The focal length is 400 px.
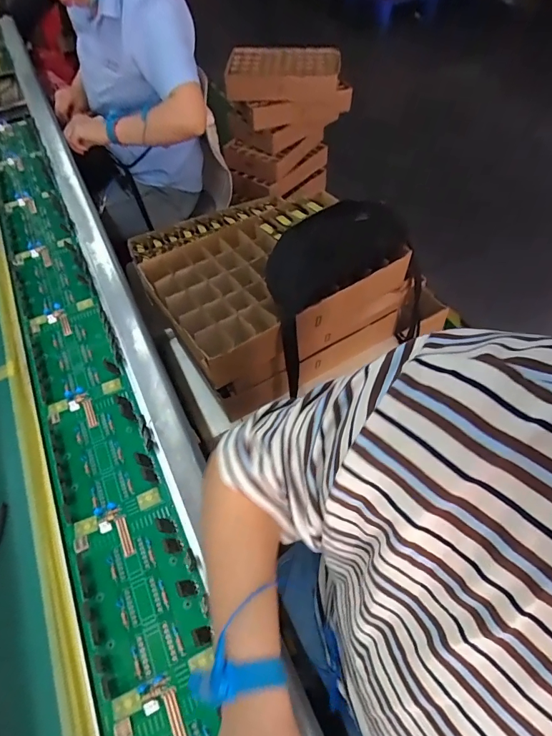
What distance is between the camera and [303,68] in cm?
147.0

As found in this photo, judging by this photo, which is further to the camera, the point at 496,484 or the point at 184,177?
the point at 184,177

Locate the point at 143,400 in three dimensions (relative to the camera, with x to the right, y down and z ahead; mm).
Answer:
(-173, 50, 527)

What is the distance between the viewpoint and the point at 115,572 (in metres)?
0.401

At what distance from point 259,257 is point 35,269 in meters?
0.381

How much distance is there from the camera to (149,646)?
35.7 centimetres

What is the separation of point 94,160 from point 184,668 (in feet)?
3.639

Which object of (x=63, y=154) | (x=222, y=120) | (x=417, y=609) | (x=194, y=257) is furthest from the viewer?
(x=222, y=120)

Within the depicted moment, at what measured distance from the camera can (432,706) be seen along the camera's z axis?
0.211 meters

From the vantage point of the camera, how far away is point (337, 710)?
43.0 cm

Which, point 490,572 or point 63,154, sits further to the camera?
point 63,154

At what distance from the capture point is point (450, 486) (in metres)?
0.195

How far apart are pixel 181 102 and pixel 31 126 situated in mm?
392

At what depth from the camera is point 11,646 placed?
386 mm

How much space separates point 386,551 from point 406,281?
60.2cm

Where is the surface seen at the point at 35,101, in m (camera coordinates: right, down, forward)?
(-0.599, -0.645, 1.095)

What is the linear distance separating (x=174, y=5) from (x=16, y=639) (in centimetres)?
112.5

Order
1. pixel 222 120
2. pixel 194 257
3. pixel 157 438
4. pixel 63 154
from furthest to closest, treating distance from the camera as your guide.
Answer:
pixel 222 120 → pixel 63 154 → pixel 194 257 → pixel 157 438

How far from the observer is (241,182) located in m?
1.606

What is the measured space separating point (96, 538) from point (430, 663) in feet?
1.160

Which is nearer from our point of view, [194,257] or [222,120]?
[194,257]

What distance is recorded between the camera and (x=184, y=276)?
66.7 cm

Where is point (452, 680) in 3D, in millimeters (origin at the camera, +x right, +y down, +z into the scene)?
(98, 175, 204)
